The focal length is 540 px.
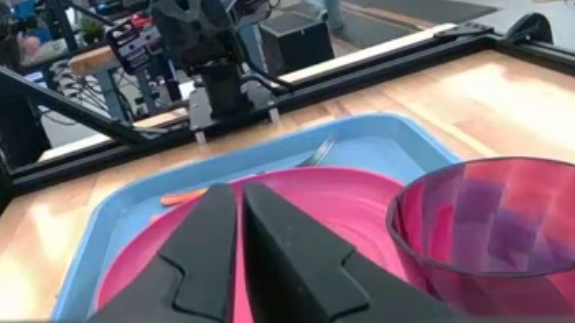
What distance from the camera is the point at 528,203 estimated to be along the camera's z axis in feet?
0.86

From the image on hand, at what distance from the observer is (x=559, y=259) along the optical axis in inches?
10.11

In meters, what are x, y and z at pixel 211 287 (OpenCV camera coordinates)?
(-0.009, 0.015, 0.064)

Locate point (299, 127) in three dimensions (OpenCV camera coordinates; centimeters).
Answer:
(1.2, -4.5, 70.4)

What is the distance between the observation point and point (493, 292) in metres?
0.20

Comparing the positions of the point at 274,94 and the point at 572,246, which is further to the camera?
the point at 274,94

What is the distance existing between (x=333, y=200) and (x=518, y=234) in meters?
0.22

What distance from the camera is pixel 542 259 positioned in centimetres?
26.3

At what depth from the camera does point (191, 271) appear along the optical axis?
67mm

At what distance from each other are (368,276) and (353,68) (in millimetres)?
761

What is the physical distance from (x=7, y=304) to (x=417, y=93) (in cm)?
53.0

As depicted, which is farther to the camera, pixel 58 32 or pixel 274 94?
pixel 58 32

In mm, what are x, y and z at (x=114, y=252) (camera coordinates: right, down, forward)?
(-173, 91, 521)

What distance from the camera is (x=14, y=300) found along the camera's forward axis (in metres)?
0.48

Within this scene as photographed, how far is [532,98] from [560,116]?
0.06 meters

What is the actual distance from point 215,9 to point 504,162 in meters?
0.39

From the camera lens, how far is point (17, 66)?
184.0cm

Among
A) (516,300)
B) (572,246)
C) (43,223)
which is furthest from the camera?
(43,223)

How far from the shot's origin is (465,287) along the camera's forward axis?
0.681 ft

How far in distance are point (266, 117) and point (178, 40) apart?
21.9cm

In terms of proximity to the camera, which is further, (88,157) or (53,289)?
(88,157)

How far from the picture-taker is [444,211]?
27.0 cm

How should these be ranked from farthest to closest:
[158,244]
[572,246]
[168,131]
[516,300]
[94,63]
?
[94,63], [168,131], [158,244], [572,246], [516,300]
